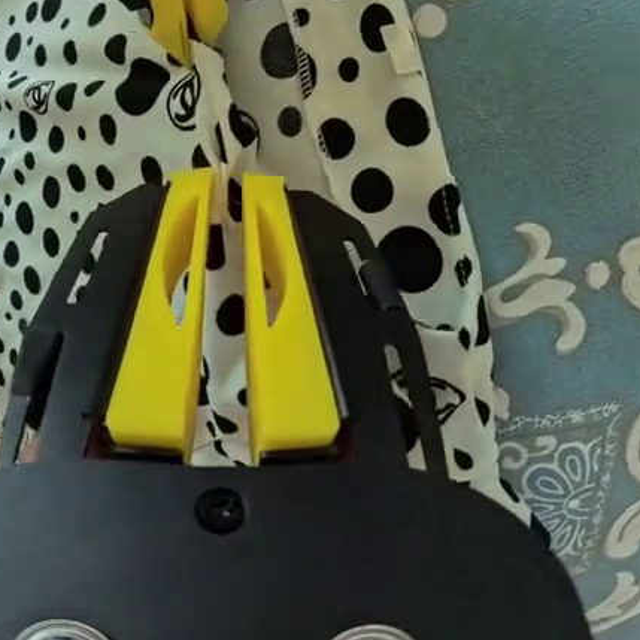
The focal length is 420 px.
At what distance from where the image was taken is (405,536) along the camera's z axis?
0.186ft

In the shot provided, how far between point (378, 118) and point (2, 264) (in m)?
0.396

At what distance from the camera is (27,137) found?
0.286 metres

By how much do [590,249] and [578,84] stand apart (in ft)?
0.235

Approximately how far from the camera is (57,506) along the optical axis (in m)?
0.048

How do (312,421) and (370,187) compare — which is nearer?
(312,421)

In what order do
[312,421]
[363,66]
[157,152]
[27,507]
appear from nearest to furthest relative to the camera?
[27,507], [312,421], [363,66], [157,152]

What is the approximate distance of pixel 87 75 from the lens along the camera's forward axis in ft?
0.777

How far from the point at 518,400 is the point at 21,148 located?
0.429m

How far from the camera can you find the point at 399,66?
0.171 metres

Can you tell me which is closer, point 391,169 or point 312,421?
point 312,421

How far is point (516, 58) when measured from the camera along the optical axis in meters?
0.155

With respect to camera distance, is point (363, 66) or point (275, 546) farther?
point (363, 66)

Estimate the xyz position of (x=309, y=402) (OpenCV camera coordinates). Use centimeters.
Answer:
(-0.1, 1.4, 7.3)

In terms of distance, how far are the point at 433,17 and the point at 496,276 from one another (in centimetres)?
12.5

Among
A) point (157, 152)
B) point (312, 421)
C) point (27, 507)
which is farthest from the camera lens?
point (157, 152)

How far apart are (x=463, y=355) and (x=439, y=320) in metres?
0.021

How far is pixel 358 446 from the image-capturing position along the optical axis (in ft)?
0.230

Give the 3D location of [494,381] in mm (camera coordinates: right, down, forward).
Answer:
(87, 34, 207)

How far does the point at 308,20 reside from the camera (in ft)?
0.583

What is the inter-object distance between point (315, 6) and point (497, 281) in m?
0.164

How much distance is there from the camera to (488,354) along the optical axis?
194 mm

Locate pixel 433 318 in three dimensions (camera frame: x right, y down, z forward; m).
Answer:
(0.054, 0.001, 0.201)
